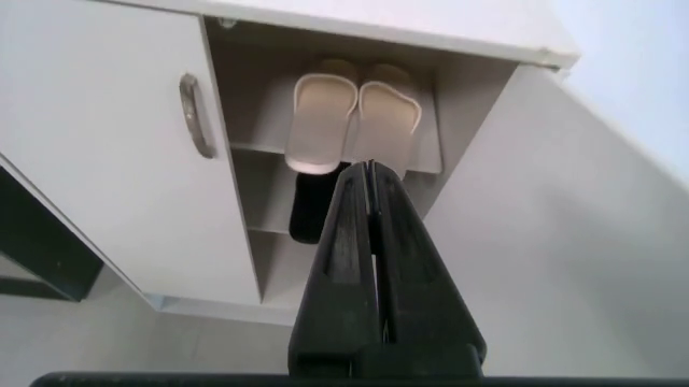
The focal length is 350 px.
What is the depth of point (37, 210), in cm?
74.1
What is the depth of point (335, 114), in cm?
55.9
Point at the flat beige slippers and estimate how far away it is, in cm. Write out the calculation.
Location: (322, 113)
Edge pixels: (294, 112), (348, 120)
Size in the image = √((348 − 294)² + (120 − 112)²) = 55 px
Actual size ≈ 8.6 cm
Distance from the camera = focal length × actual size ÷ size in the image = 350 × 8.6 ÷ 55 = 54.7 cm
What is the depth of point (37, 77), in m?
0.376
